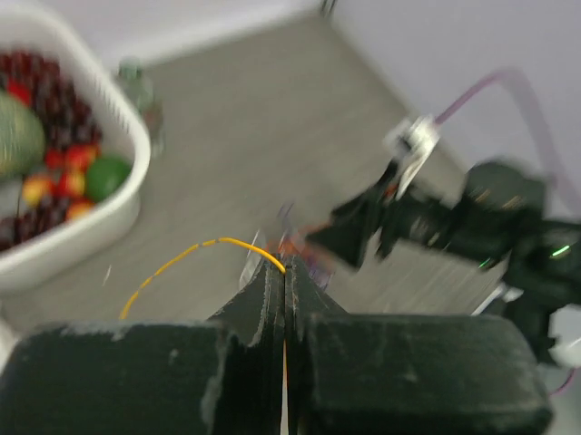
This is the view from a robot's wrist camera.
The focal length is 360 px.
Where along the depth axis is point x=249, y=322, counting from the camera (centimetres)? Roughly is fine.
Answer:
Estimated at 8 centimetres.
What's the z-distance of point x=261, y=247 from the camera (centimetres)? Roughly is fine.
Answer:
Its depth is about 56 centimetres.
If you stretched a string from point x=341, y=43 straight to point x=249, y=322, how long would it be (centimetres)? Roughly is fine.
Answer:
~86 centimetres
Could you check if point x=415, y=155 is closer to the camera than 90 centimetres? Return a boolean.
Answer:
true
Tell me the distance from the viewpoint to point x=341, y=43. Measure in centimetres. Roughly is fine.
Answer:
Around 81 centimetres.
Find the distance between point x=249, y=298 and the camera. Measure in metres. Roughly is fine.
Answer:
Roughly 0.10 metres.
